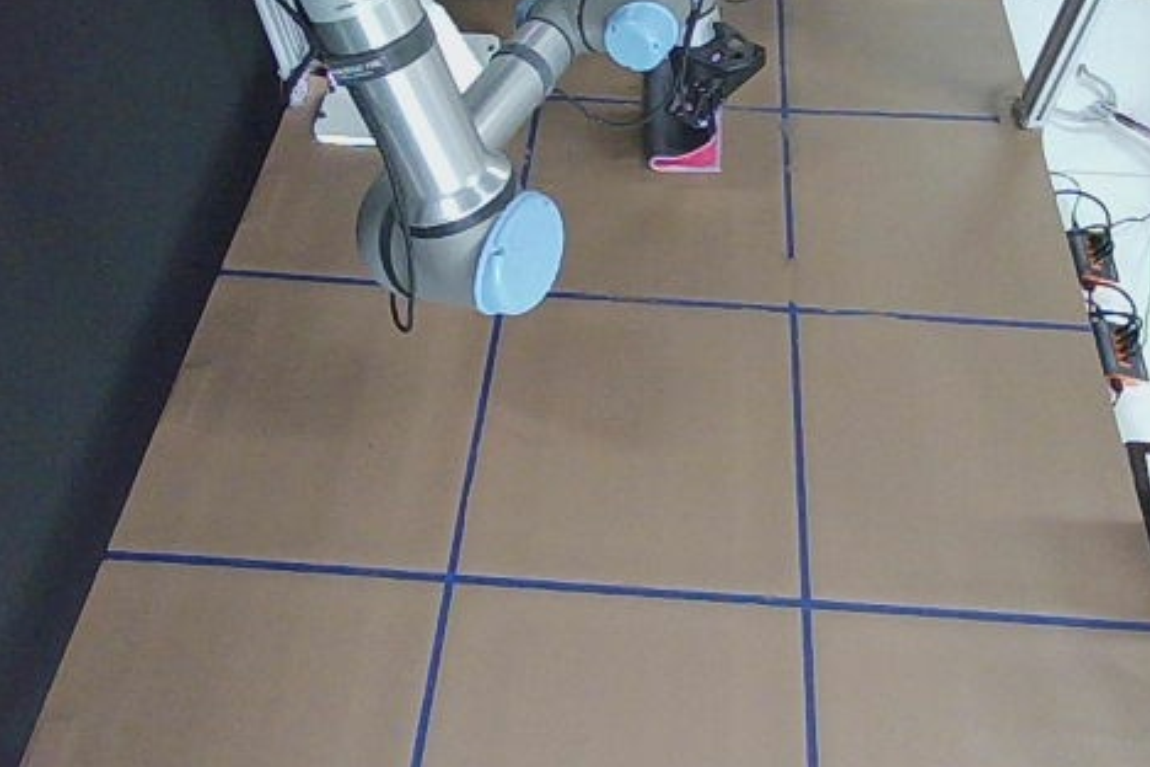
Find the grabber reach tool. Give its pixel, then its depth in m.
(1099, 97), 1.622 m
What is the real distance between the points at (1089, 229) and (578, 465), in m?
0.88
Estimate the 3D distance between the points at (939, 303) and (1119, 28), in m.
0.91
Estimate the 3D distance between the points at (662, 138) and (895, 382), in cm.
51.7
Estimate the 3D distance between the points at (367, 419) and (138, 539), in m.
0.29
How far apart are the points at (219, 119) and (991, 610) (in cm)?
129.3
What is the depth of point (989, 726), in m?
0.93
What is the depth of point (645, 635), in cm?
98.3
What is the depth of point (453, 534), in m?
1.05
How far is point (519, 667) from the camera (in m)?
0.97
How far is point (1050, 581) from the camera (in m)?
1.02
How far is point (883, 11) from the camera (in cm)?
161.5
